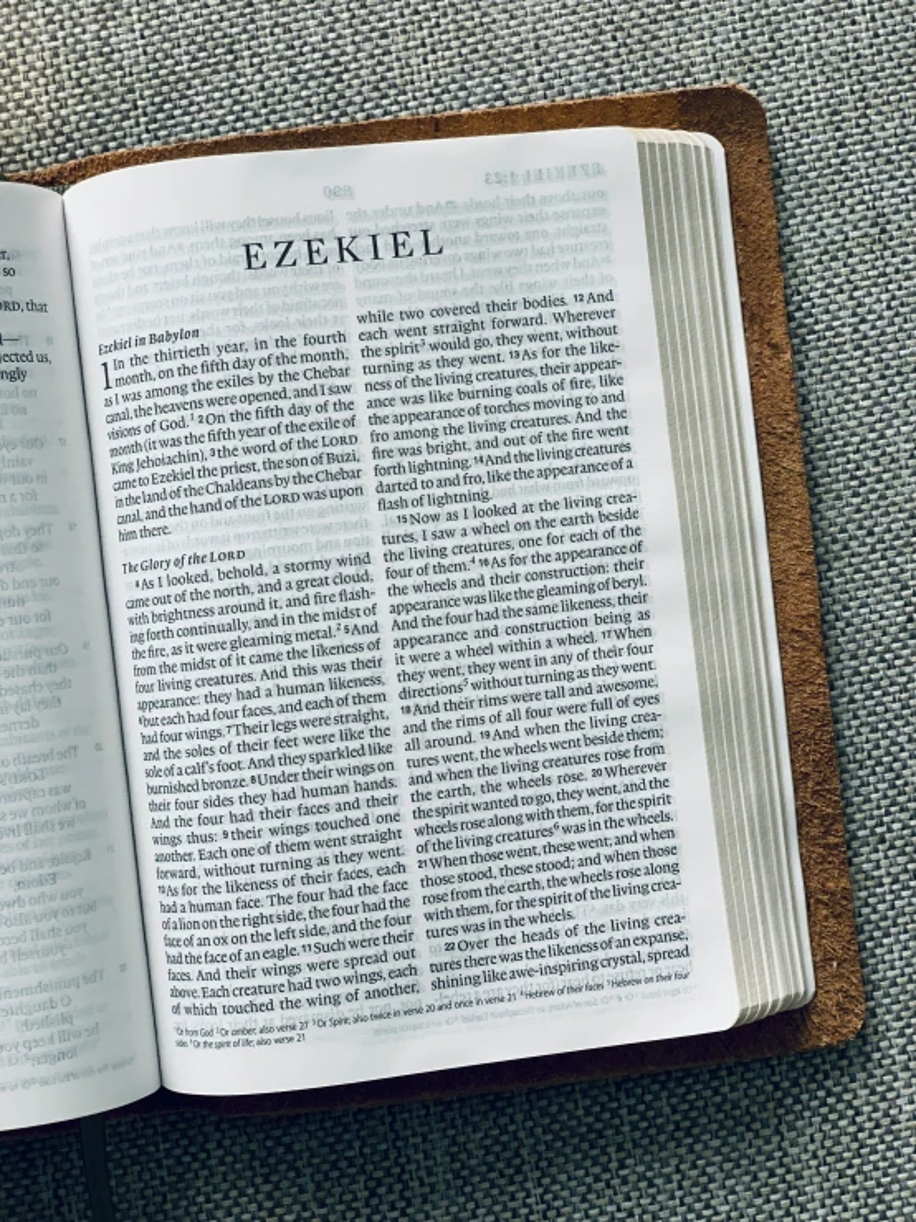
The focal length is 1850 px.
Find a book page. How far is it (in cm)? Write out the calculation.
Pixel: (397, 606)
Edge pixels: (344, 149), (457, 1062)
Span in pixels = √((457 - 344)² + (1062 - 149)²) = 920 px
Actual span ≈ 17.9 cm
Depth = focal length · actual span / span in pixels = 1850 · 17.9 / 920 = 36.0 cm
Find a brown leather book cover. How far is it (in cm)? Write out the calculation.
Pixel: (784, 558)
Edge pixels: (602, 103), (710, 1062)
Span in pixels = √((710 - 602)² + (1062 - 103)²) = 965 px
Actual span ≈ 19.4 cm
Depth = focal length · actual span / span in pixels = 1850 · 19.4 / 965 = 37.2 cm
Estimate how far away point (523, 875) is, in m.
0.361
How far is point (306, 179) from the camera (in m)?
0.357
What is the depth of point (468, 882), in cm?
36.0
